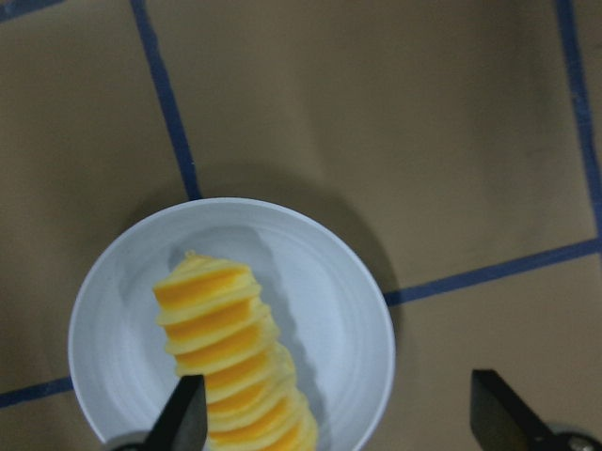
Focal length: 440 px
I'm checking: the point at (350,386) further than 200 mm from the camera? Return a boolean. True
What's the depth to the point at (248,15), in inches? Estimated at 10.2 in.
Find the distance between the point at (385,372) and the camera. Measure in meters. Around 0.266 m.
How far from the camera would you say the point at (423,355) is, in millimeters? Approximately 290 mm.
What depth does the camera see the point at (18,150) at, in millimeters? Estimated at 273 mm.
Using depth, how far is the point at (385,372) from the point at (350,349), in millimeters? Estimated: 28 mm.
